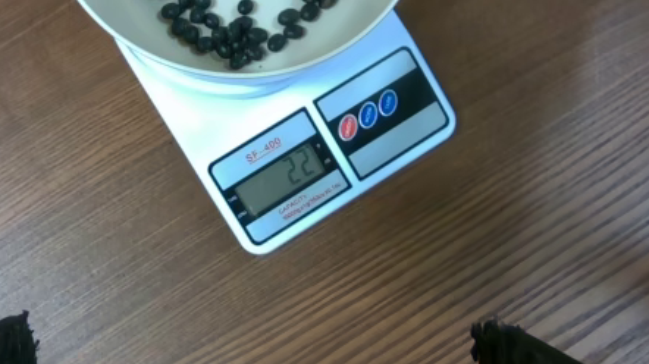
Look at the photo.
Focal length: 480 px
the white scale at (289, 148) left-right relation to gripper: Right
forward gap from fingertips along the gripper's pointing direction to the white scale: 187mm
